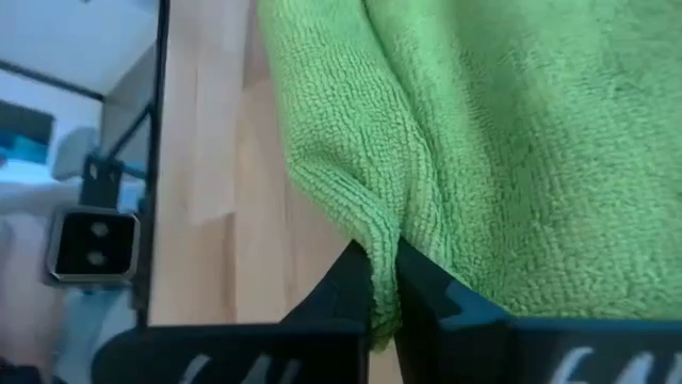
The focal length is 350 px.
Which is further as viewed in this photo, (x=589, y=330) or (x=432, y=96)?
(x=432, y=96)

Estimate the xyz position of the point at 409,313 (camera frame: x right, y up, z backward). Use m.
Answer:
(0.013, -0.025, -0.071)

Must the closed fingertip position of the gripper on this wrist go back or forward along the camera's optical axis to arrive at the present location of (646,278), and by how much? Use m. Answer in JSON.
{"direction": "back", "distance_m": 0.032}

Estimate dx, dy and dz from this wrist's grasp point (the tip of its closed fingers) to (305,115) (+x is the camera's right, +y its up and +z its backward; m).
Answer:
(-0.023, 0.044, -0.005)

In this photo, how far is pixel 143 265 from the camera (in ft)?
0.638

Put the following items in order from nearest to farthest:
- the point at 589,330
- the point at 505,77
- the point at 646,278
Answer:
1. the point at 589,330
2. the point at 646,278
3. the point at 505,77

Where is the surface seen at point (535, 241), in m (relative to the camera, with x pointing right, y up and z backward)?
(0.050, -0.013, -0.089)

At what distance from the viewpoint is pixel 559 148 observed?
0.294 feet

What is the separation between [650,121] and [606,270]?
39 millimetres

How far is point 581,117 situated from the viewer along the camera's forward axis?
89 mm

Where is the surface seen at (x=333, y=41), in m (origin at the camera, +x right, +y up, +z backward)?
(-0.004, 0.054, -0.122)

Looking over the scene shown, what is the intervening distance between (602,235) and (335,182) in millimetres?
70

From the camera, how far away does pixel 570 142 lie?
0.089 meters

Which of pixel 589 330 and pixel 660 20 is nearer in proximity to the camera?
pixel 589 330

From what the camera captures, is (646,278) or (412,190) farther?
(412,190)

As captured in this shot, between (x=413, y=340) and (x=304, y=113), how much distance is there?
0.077 meters

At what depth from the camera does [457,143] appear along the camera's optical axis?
107mm

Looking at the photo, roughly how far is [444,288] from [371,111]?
0.063 meters

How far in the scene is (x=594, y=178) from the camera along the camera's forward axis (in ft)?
0.280

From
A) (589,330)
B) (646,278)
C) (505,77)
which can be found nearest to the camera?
(589,330)

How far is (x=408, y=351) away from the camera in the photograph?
2.89 inches

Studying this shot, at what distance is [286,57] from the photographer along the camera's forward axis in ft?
0.407

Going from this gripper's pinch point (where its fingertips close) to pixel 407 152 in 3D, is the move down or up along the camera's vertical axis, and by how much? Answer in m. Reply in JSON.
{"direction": "up", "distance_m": 0.031}

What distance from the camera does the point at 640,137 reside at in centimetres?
8.4

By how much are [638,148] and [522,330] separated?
0.252ft

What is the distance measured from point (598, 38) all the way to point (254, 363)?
114mm

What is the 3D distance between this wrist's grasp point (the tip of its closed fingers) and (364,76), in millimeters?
59
